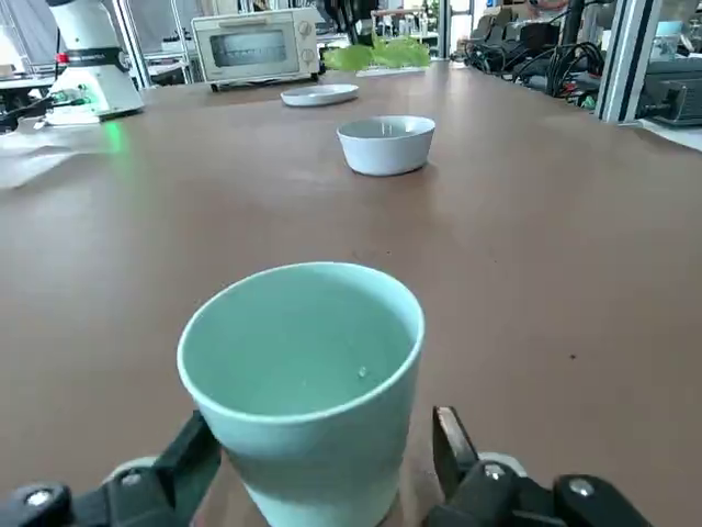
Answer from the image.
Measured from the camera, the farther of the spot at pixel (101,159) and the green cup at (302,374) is the spot at pixel (101,159).
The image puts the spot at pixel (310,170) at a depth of 54 cm.
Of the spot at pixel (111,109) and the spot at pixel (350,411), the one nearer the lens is the spot at pixel (350,411).
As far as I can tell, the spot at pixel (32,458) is 20 cm from the camera.
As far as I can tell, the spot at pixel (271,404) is 16 cm from the camera.
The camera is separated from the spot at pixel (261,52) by 130 cm.
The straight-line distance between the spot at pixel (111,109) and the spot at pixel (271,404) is 107 cm.
